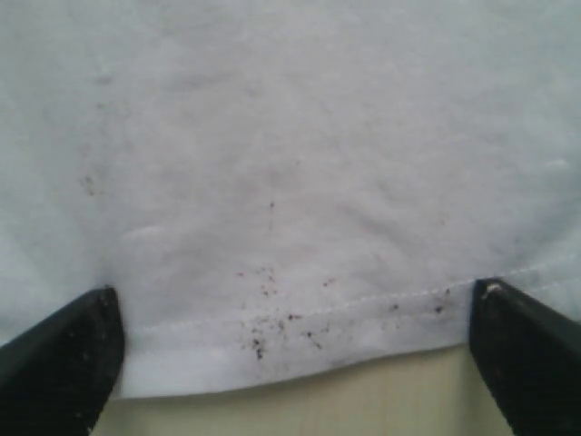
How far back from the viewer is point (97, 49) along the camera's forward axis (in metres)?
0.104

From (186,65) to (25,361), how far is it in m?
0.069

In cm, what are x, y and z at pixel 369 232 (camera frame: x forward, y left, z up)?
(11.8, -2.1, -0.9)

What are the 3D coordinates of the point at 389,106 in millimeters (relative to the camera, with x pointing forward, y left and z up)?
(109, -25, 22)

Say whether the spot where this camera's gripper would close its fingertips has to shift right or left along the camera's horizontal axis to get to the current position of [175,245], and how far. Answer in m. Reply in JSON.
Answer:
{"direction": "left", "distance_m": 0.031}

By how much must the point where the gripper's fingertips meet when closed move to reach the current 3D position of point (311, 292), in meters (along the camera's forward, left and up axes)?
(0.002, -0.005, 0.006)

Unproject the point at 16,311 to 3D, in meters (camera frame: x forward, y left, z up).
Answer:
(0.119, 0.072, -0.030)

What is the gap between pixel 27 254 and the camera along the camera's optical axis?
0.117 m

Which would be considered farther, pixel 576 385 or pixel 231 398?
pixel 231 398

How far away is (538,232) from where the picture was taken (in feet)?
0.387

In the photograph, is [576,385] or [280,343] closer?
[576,385]

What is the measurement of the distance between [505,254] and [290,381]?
69mm

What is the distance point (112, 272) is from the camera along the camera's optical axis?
4.66 inches

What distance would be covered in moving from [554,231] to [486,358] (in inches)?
1.50

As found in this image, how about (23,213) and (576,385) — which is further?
(23,213)

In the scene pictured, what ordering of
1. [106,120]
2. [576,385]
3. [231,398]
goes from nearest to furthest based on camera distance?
[576,385], [106,120], [231,398]

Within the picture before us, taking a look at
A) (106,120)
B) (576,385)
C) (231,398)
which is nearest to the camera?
(576,385)

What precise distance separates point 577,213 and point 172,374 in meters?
0.117

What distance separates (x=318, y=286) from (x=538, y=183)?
0.063 m

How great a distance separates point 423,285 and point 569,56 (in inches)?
2.61

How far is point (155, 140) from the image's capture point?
0.110m

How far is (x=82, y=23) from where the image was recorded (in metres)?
0.102

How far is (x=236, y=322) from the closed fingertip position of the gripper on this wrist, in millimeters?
17

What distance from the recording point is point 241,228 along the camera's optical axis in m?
0.117

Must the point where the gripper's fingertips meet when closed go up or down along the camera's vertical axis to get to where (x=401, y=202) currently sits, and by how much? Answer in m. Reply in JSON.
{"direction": "up", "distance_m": 0.031}

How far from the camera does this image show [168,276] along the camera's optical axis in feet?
0.390

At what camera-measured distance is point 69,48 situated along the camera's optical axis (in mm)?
103
